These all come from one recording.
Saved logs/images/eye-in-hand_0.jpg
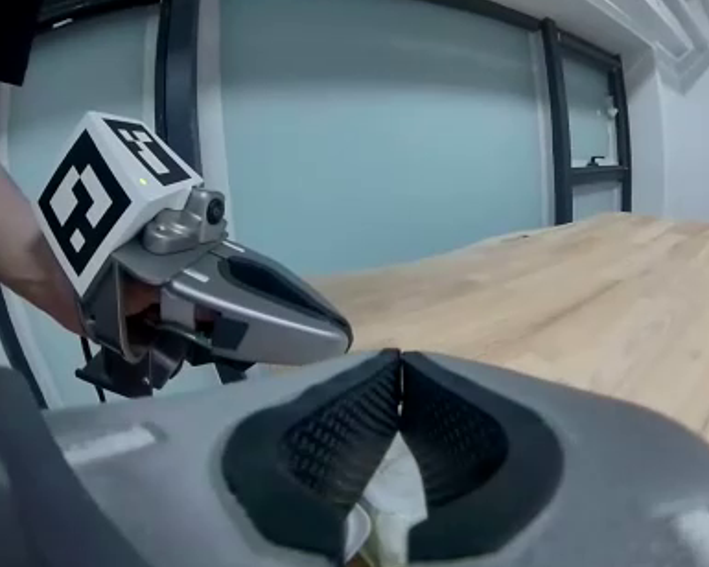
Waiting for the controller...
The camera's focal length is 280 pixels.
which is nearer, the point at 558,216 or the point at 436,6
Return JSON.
{"result": "point at 436,6"}

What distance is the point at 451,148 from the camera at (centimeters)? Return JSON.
{"result_cm": 104.4}

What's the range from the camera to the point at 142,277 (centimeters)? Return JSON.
{"result_cm": 11.8}

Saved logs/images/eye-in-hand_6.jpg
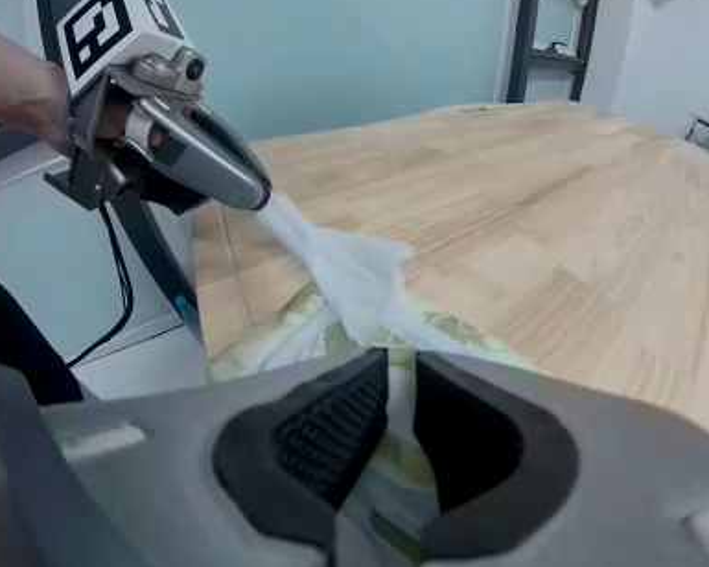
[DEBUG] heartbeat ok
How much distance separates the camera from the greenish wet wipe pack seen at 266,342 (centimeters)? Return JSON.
{"result_cm": 14.1}

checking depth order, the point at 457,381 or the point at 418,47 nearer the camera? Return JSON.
{"result": "point at 457,381"}

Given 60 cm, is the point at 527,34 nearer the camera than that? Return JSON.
{"result": false}

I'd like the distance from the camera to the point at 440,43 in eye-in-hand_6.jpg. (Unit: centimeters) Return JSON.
{"result_cm": 81.6}

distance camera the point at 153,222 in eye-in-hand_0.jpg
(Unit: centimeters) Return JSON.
{"result_cm": 13.1}

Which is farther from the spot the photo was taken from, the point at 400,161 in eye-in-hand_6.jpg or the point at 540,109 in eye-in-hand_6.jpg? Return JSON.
{"result": "point at 540,109 in eye-in-hand_6.jpg"}

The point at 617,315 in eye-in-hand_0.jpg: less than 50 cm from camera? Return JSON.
{"result": true}

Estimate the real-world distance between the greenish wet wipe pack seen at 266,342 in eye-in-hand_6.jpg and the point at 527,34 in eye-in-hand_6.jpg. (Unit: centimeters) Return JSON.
{"result_cm": 162.1}

